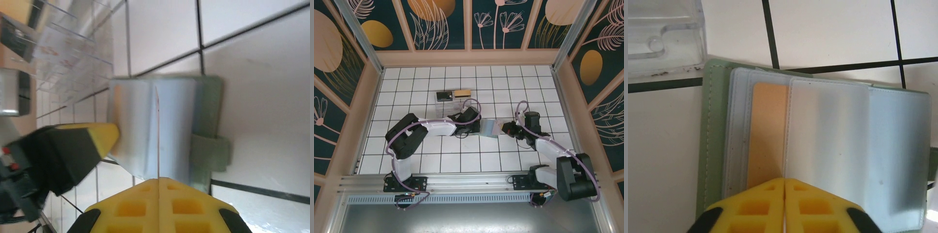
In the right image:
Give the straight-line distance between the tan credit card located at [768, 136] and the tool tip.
27 mm
